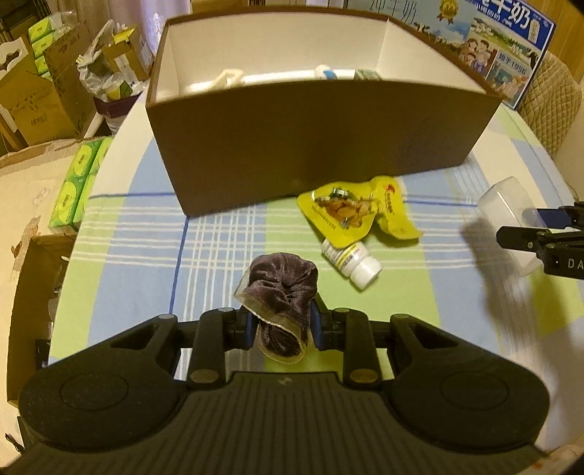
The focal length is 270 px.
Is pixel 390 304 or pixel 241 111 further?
pixel 390 304

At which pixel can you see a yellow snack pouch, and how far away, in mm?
[350, 212], 218 mm

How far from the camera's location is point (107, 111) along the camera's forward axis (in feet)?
2.439

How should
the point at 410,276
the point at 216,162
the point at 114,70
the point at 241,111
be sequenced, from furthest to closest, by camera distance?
the point at 114,70 → the point at 410,276 → the point at 216,162 → the point at 241,111

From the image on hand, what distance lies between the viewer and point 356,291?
20.9cm

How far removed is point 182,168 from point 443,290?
239 mm

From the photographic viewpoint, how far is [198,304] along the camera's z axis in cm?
19.5

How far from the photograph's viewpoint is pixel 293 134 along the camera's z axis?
18.8cm

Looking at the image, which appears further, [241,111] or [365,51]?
[365,51]

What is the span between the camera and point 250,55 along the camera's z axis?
0.334 metres

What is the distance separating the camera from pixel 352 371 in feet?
0.207

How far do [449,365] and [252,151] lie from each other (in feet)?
0.582

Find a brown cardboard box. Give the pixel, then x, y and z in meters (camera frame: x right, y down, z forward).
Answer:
(321,139), at (0.028, -0.071, 0.199)

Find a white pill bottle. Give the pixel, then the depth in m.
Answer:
(352,263), 0.196 m

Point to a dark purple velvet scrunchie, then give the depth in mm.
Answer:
(281, 288), 133 mm

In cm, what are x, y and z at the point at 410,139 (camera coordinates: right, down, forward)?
(11.7, -8.7, 22.7)

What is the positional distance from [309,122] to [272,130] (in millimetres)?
27

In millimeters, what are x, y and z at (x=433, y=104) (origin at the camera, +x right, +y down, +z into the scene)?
(128, -110, 191)

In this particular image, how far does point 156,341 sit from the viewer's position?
0.241 feet

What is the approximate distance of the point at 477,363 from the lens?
0.178 ft

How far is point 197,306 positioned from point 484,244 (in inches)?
11.44
